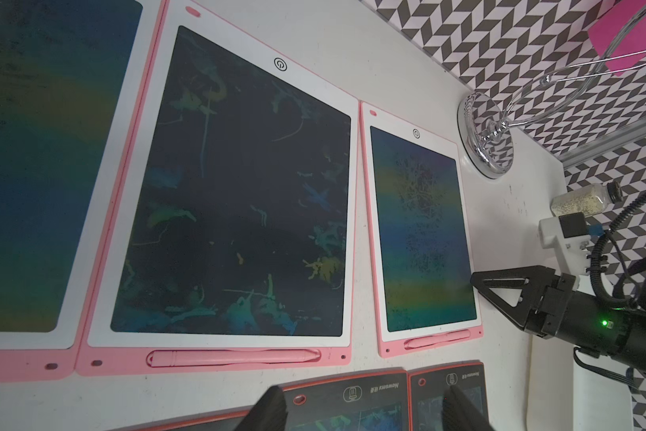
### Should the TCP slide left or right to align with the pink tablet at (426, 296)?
right

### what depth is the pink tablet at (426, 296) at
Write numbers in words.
thirty-four centimetres

